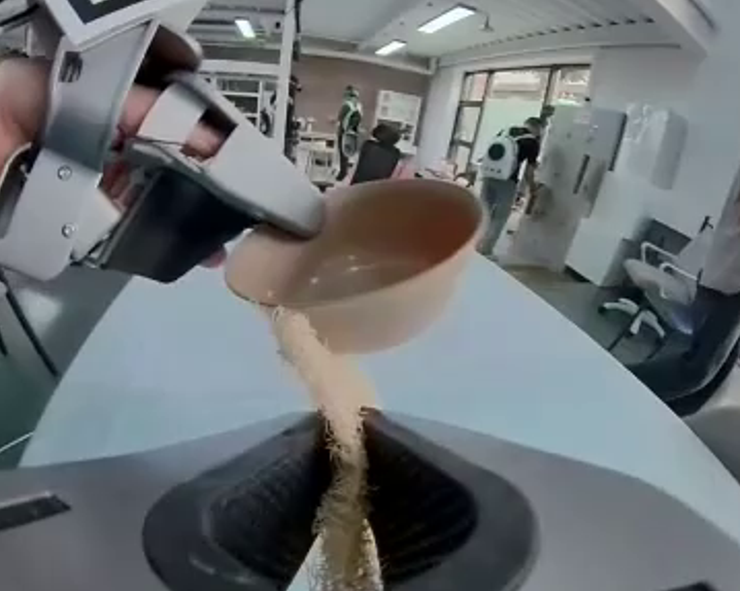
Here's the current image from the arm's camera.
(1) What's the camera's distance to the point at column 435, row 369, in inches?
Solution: Approximately 14 inches
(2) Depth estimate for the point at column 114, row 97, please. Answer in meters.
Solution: Approximately 0.09 meters
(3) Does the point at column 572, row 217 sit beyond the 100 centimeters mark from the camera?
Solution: Yes
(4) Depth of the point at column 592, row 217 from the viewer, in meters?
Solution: Approximately 2.51 meters
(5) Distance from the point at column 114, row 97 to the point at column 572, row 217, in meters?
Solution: Approximately 3.47 meters
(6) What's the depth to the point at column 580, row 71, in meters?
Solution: Approximately 2.89 meters
